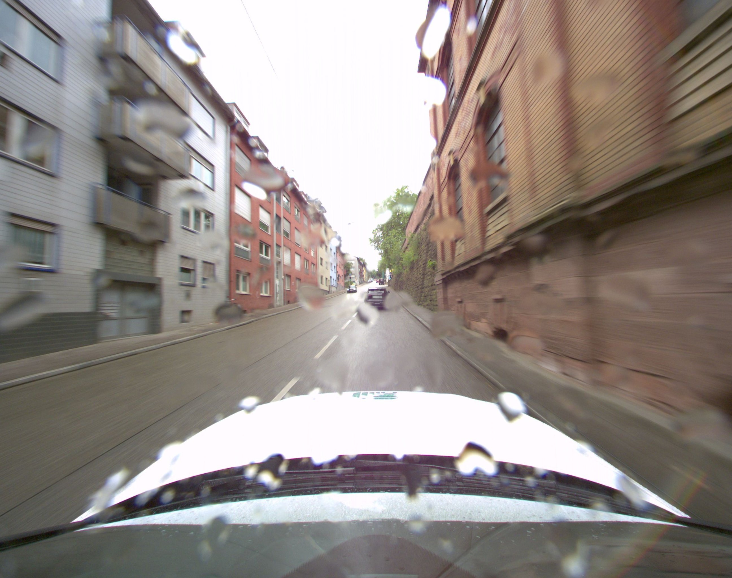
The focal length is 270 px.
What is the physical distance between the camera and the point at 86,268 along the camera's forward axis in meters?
8.45

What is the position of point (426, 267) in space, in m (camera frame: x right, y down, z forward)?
(4.20, -1.48, 20.67)

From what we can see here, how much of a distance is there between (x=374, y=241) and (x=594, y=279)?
64.2 meters

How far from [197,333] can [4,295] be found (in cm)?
522

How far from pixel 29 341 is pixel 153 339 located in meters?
2.94

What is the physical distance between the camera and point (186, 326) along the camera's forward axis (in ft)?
41.6

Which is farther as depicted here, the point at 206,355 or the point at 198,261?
the point at 198,261

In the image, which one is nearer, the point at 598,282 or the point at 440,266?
the point at 598,282

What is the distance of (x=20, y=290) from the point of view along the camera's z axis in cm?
687

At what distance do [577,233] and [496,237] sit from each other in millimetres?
3191

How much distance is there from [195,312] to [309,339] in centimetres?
803

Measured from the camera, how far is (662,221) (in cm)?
294

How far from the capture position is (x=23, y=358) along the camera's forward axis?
685cm

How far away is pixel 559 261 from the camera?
168 inches

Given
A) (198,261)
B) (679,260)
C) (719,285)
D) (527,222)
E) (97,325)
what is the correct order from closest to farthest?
(719,285) → (679,260) → (527,222) → (97,325) → (198,261)

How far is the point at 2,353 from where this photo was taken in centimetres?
651

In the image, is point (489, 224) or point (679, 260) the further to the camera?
point (489, 224)

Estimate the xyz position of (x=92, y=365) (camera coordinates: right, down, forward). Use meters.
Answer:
(-6.87, 1.90, 6.76)

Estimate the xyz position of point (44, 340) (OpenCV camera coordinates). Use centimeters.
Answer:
(-872, 141, 731)

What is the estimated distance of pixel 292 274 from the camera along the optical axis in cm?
2832

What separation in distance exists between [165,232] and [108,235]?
80.5 inches

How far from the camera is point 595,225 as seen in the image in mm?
3753

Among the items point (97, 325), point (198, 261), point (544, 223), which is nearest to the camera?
point (544, 223)
